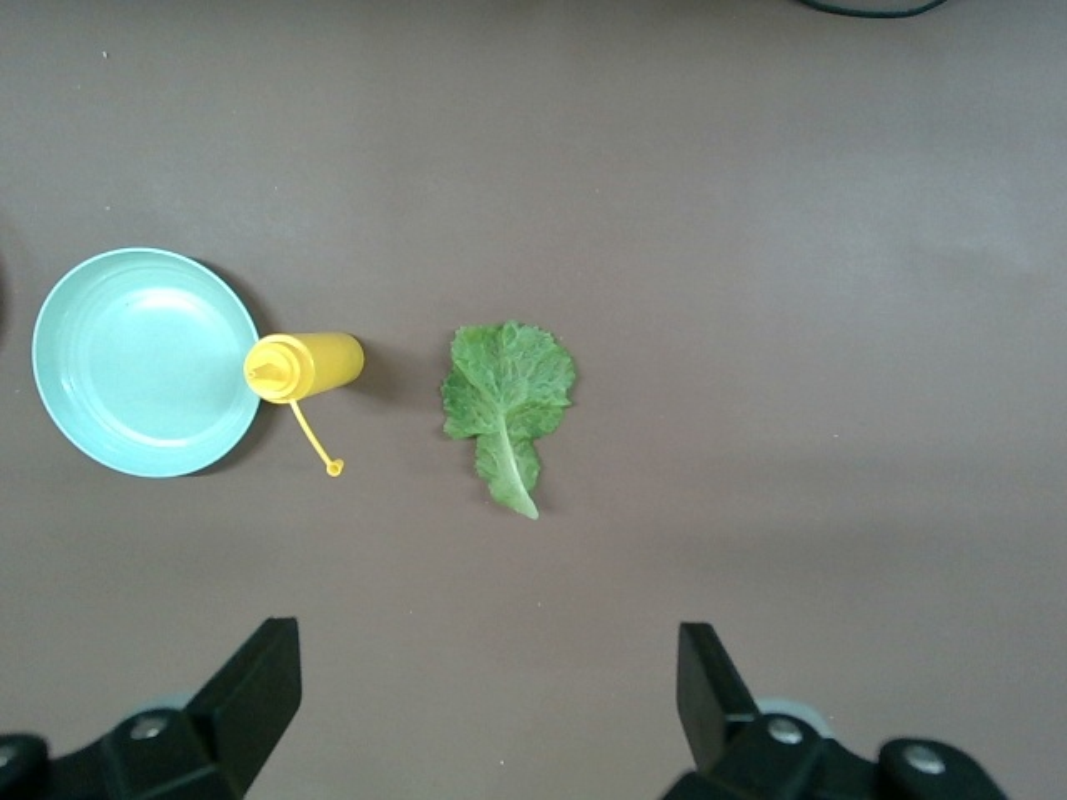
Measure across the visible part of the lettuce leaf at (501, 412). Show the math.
Real size ~ 14.3 cm
Endpoints: (484, 481), (524, 324)
Apparent size = sqrt((524 - 484)**2 + (481 - 324)**2) = 162 px
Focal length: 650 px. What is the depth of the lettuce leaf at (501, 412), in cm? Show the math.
Distance = focal length * real size / apparent size = 650 * 14.3 / 162 = 57.4 cm
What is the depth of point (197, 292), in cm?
56.0
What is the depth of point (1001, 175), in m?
0.55
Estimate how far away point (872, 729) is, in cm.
62.7
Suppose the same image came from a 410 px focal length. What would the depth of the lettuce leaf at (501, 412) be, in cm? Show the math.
Distance = focal length * real size / apparent size = 410 * 14.3 / 162 = 36.2 cm
